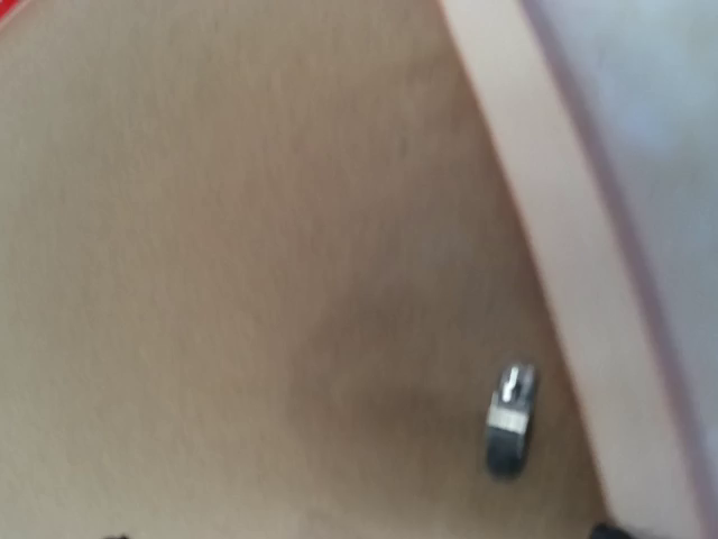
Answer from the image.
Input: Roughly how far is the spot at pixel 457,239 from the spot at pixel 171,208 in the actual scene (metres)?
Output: 0.080
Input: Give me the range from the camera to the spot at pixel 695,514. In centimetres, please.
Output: 9.4
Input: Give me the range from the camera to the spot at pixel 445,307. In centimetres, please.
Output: 12.3
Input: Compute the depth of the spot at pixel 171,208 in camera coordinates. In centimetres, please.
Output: 15.4
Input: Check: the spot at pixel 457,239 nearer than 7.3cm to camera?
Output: No.
